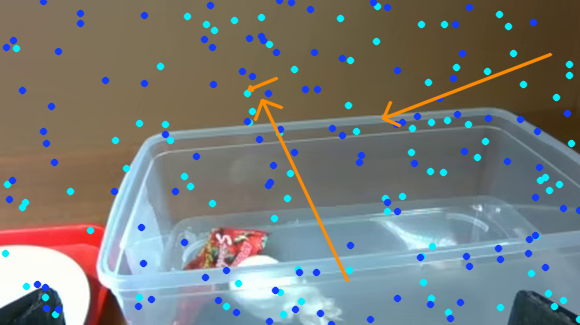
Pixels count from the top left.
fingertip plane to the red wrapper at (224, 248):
24 centimeters
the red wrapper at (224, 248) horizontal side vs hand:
Left
